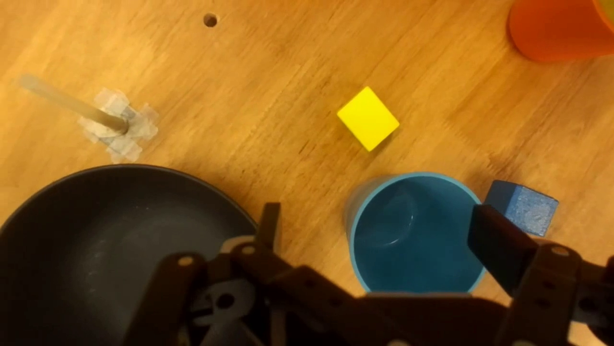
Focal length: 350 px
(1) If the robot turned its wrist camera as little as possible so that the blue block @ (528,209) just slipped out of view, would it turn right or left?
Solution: left
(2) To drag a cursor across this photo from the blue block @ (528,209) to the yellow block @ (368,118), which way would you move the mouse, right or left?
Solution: left
